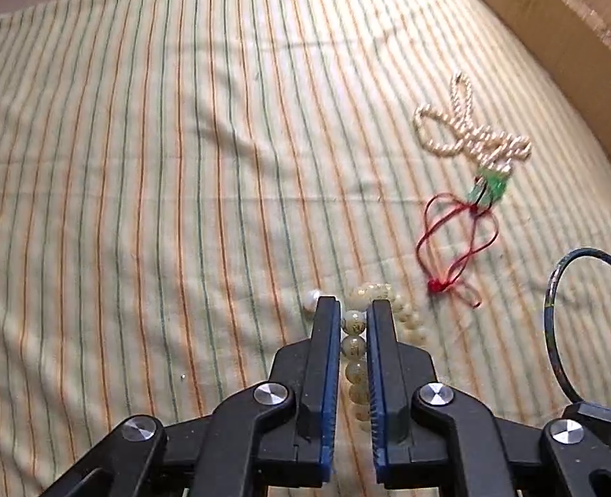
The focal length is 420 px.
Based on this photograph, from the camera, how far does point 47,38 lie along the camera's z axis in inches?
8.17

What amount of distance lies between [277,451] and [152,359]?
0.094m

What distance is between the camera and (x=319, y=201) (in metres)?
0.187

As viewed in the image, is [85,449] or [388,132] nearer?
[85,449]

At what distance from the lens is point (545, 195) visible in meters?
0.207

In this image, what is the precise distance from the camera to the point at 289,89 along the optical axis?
213 millimetres

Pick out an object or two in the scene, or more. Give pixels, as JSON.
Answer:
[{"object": "bangle", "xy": [600, 329]}]

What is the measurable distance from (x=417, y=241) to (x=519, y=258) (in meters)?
0.055

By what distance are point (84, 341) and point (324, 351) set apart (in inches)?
4.22

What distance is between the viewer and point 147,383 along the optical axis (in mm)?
148

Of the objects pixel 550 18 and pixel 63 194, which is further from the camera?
pixel 550 18

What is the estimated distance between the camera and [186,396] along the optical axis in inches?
5.85

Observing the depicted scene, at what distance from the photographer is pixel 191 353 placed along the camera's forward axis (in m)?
0.155

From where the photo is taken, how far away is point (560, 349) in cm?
17.1

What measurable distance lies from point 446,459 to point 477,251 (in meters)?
0.136

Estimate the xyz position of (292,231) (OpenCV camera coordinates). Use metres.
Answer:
(-0.006, -0.007, 0.179)

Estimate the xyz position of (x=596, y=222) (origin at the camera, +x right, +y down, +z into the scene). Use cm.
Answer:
(16.9, -1.1, 20.5)
